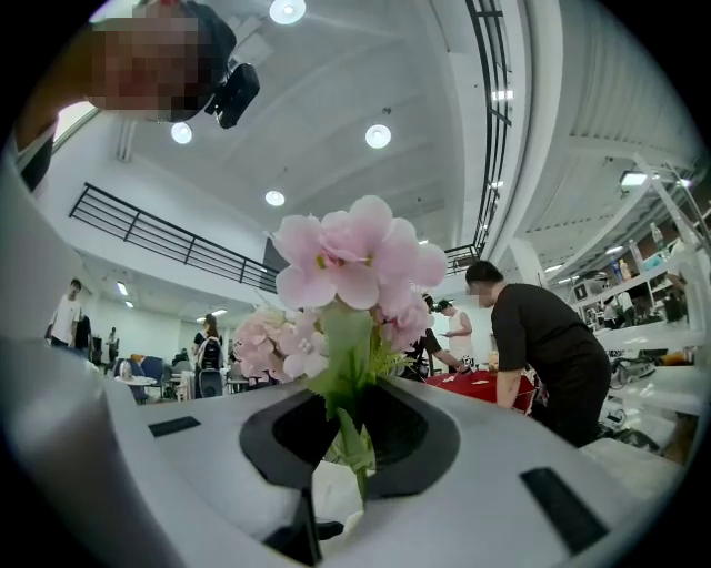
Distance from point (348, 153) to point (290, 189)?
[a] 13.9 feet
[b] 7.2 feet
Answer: b
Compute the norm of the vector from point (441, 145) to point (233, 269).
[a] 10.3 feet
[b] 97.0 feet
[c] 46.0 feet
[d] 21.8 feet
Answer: d
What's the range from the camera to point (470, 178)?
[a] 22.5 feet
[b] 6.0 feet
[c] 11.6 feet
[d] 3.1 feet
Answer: c
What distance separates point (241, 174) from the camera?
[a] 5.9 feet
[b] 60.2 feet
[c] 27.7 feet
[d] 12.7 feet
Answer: d
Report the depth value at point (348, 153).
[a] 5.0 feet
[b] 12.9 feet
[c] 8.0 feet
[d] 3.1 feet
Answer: b
